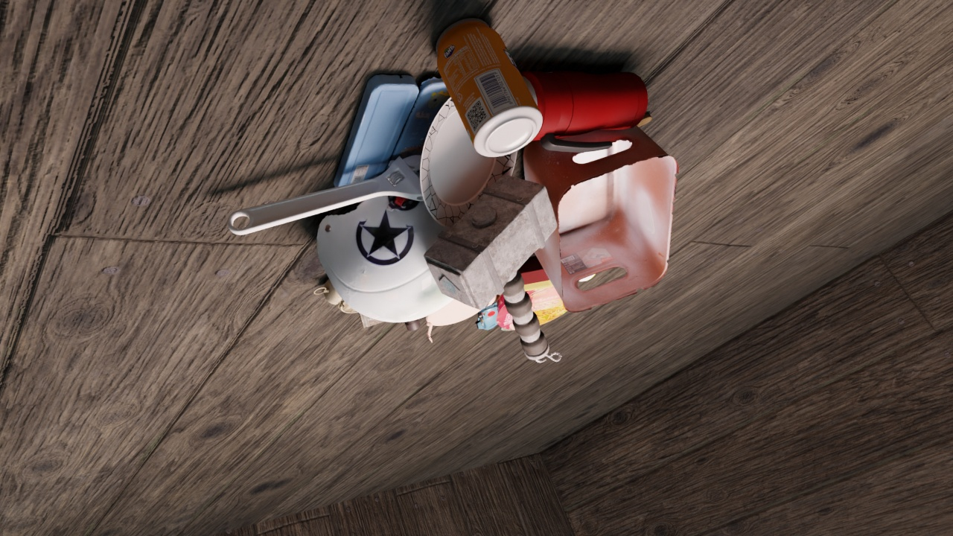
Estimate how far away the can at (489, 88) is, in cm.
74.5
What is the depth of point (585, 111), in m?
0.843
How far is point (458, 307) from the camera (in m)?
1.238
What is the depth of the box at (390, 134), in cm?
86.8
